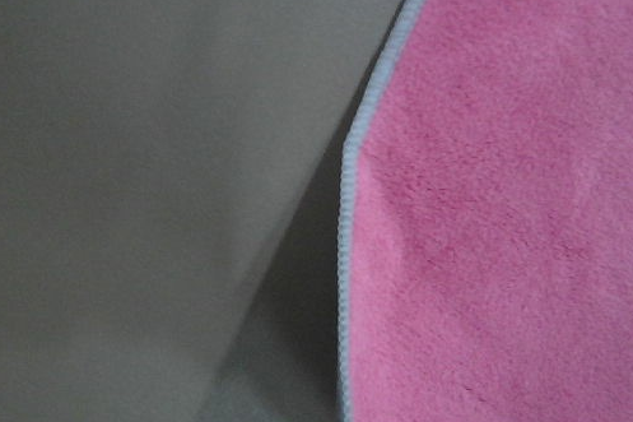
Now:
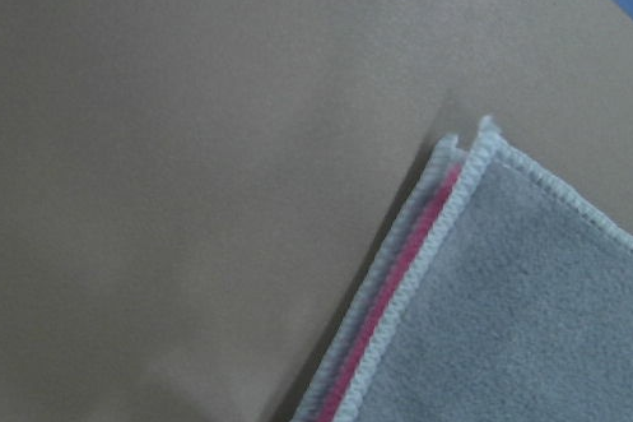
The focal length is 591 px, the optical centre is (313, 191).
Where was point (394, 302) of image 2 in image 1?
moved
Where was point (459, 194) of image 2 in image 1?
moved
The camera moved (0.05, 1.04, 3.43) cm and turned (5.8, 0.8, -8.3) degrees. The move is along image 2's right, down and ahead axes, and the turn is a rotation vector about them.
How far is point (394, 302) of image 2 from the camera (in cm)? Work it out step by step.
Same point in image 1: it moved, so can't triangulate
Estimated depth ≈ 16.5 cm
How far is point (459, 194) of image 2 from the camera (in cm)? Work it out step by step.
Same point in image 1: it moved, so can't triangulate
Estimated depth ≈ 16.9 cm
